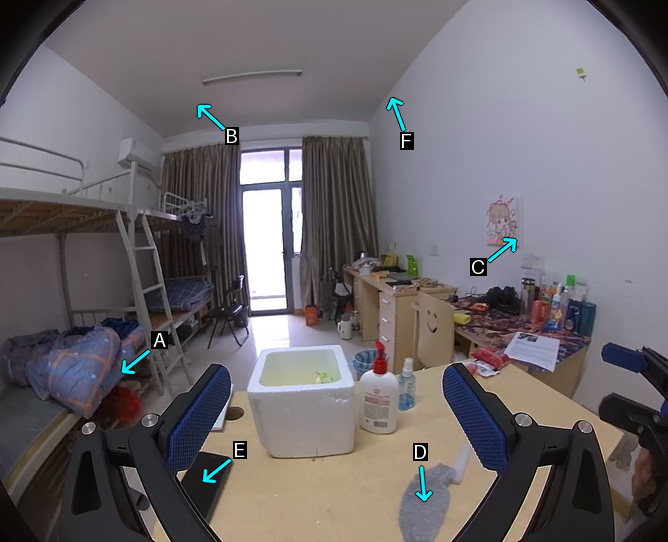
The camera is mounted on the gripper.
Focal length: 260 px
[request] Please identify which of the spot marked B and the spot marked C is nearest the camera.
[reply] The spot marked C
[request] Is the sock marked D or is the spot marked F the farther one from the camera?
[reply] The spot marked F
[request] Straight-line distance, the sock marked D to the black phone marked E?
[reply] About 36.1cm
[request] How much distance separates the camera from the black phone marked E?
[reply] About 30.7cm
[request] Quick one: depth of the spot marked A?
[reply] About 110.7cm
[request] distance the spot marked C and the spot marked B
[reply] About 386.0cm
